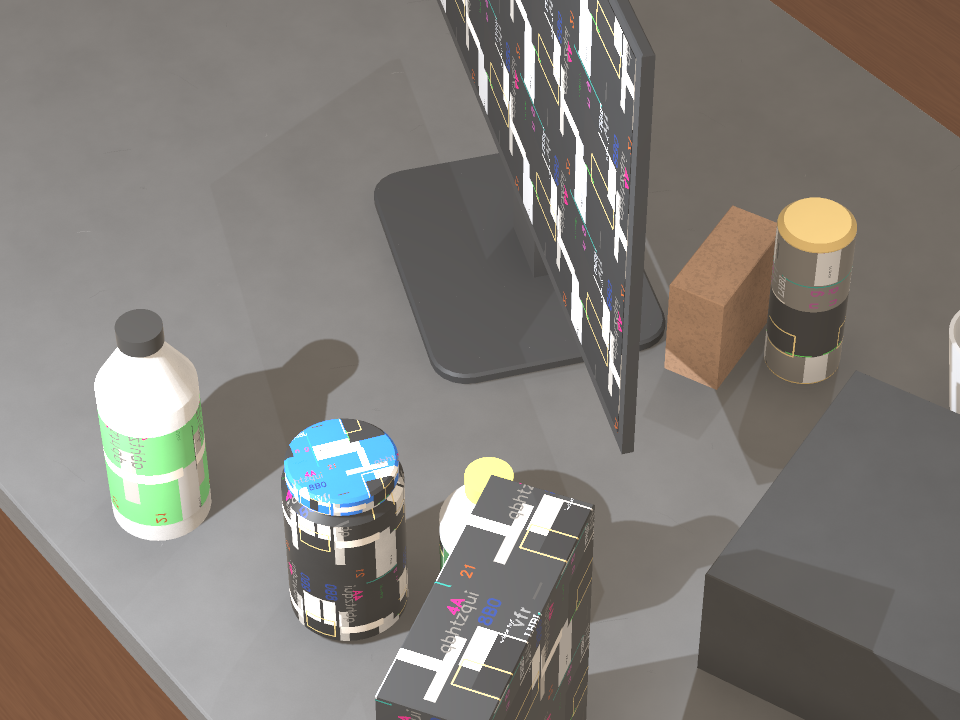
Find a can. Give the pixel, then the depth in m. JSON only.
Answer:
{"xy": [809, 289], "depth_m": 1.830}

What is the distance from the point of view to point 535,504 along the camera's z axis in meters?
1.552

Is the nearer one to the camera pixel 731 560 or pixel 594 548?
pixel 731 560

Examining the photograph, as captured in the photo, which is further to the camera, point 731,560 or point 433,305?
point 433,305

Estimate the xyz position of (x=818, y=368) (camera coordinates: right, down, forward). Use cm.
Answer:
(23.3, 0.6, 188.6)

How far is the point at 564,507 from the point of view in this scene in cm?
155.0

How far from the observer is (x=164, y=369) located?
1.718 metres

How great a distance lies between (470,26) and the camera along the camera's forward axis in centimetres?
196.2

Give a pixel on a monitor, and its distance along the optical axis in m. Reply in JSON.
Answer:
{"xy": [559, 214], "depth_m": 1.792}

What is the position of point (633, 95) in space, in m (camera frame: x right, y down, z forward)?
(0.087, -0.149, 1.546)

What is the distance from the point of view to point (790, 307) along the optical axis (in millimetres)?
1849

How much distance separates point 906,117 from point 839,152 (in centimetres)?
6.8

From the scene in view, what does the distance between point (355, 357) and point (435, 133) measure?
24.3 cm

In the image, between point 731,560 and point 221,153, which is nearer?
point 731,560

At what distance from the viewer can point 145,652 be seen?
1746mm

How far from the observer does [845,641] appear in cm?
162.9

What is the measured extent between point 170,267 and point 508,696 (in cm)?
61.6

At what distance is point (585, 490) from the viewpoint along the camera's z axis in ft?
6.016

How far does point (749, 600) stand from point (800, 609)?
32mm
